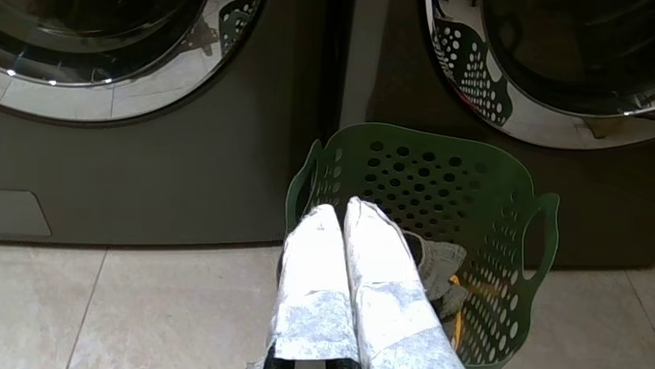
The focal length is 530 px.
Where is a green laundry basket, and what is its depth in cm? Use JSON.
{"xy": [452, 189], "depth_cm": 82.9}
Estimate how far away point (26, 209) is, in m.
0.902
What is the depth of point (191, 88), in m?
0.753
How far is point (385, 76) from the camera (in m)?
0.735
